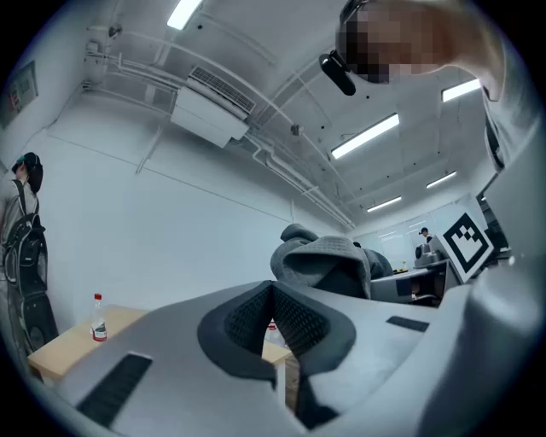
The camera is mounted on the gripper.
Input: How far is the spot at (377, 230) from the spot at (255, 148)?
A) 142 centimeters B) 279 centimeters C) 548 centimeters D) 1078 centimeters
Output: C
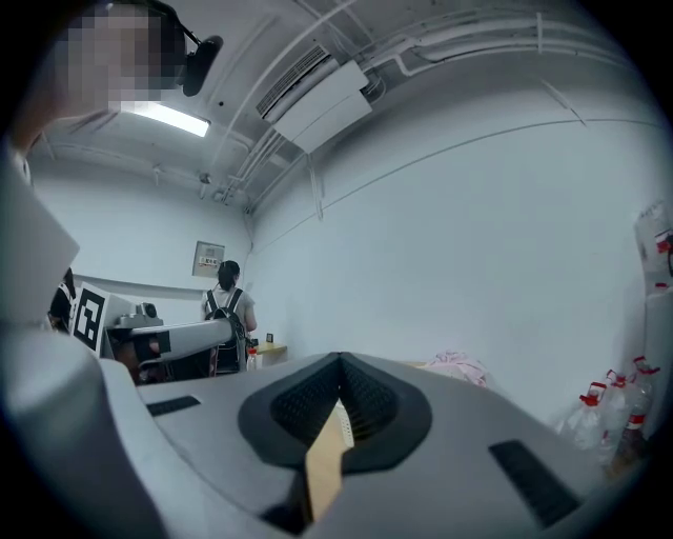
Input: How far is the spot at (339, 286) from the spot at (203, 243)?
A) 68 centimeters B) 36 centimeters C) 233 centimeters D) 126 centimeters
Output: C
